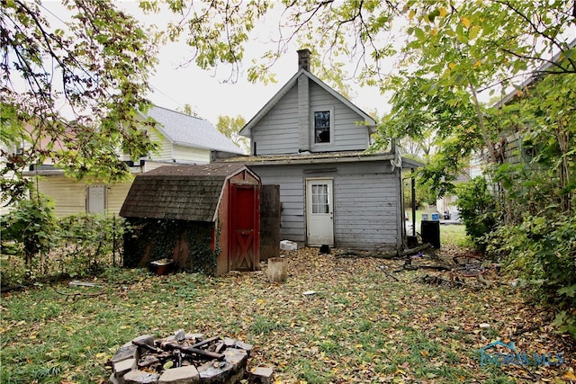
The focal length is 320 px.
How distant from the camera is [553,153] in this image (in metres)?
4.70

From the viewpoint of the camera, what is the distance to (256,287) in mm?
6504

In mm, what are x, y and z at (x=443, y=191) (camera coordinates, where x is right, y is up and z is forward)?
(4731, 27, 9883)

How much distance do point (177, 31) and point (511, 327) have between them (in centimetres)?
639

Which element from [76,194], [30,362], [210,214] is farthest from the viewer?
[76,194]

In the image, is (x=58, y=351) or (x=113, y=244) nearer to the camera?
(x=58, y=351)

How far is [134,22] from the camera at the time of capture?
4742mm

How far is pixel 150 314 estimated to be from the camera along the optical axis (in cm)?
493

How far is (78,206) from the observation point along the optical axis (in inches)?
571

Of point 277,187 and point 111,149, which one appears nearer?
point 111,149

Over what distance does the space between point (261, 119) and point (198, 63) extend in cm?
761

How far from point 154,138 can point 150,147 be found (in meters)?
12.8

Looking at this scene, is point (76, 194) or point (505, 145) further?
point (76, 194)

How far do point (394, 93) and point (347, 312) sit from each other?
5.59m

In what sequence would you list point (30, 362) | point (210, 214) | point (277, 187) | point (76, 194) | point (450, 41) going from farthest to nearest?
1. point (76, 194)
2. point (277, 187)
3. point (210, 214)
4. point (450, 41)
5. point (30, 362)

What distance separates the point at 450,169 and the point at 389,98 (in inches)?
118

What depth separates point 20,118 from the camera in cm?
468

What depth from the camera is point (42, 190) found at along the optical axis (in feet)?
49.4

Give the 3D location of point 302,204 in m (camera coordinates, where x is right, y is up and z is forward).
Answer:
(0.51, -0.43, 11.03)

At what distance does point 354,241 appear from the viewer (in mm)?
10359

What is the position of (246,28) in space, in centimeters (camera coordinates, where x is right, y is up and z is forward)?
(-68, 265, 524)

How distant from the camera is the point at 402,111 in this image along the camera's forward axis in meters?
8.23

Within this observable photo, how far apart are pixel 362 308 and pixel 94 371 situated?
3679 mm
